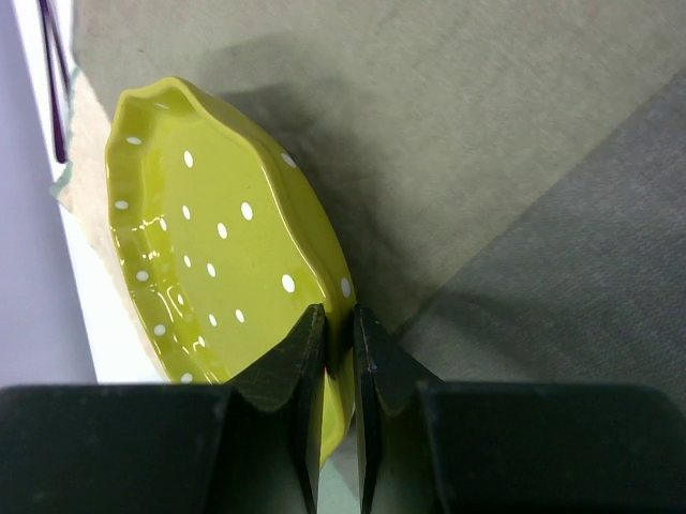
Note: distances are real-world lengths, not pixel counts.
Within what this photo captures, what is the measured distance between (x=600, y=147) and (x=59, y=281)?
610 mm

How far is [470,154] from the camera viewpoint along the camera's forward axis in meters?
0.130

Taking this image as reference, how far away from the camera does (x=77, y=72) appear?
1.100 ft

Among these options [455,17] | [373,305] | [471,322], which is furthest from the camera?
[373,305]

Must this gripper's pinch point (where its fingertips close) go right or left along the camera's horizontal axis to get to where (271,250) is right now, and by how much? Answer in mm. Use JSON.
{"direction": "left", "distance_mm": 28}

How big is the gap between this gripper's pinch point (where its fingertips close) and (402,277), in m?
0.029

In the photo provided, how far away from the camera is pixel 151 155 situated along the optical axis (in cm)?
22.1

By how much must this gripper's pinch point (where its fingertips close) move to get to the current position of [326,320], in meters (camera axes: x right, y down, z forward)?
(-0.004, 0.000, -0.017)

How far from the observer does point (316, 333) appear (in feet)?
0.373

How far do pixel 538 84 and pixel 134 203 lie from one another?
8.68 inches

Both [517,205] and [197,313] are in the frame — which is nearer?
[517,205]

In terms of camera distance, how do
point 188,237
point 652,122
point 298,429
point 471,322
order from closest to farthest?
point 298,429 → point 652,122 → point 471,322 → point 188,237

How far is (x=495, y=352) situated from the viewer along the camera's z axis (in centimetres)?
14.1

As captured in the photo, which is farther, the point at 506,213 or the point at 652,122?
the point at 506,213

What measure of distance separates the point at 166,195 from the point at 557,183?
19.0 centimetres

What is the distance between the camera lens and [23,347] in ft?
1.726

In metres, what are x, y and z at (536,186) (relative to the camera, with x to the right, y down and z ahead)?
(0.056, -0.019, 0.119)

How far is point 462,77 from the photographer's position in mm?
126

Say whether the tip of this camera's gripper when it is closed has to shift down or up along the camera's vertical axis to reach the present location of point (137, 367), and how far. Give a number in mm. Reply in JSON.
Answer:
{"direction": "down", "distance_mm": 92}

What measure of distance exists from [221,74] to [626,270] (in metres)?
0.190

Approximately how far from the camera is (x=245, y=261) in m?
0.191

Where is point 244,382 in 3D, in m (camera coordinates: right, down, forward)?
(-0.018, 0.024, 0.079)

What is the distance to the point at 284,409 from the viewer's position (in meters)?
0.058

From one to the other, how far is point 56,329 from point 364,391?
1.979 ft

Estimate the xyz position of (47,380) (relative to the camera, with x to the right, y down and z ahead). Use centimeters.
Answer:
(-38.8, 16.7, 55.5)

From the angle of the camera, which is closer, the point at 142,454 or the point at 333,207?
the point at 142,454

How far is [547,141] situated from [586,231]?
2.7 cm
